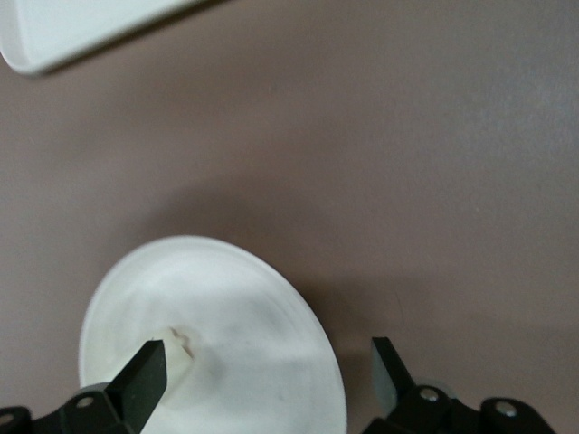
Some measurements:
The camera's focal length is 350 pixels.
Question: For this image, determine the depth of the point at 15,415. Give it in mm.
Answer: 97 mm

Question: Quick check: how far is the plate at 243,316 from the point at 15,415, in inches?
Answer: 5.8 in

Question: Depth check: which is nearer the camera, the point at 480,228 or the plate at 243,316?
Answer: the point at 480,228

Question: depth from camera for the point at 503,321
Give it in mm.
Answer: 191 mm

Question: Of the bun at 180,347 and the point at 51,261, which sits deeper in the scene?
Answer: the point at 51,261

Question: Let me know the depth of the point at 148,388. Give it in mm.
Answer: 130 mm

